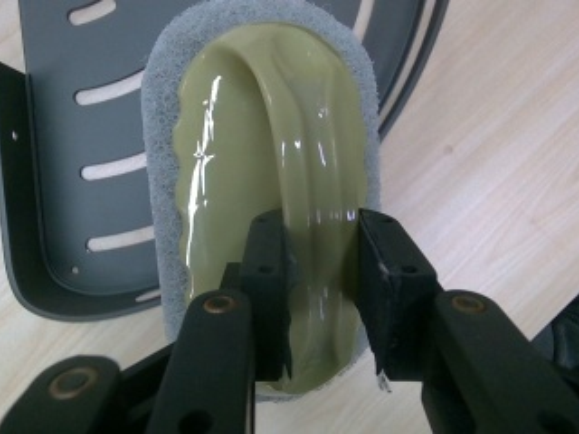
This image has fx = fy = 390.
> distance from camera to the surface at column 464, row 297?
74 millimeters
> distance from camera to the surface at column 505, row 64?
255 millimeters
> distance from camera to the surface at column 252, row 102?
98 millimeters
> distance from camera to the surface at column 451, row 369?
64 millimeters
> distance from camera to the surface at column 442, row 37?
244 millimeters
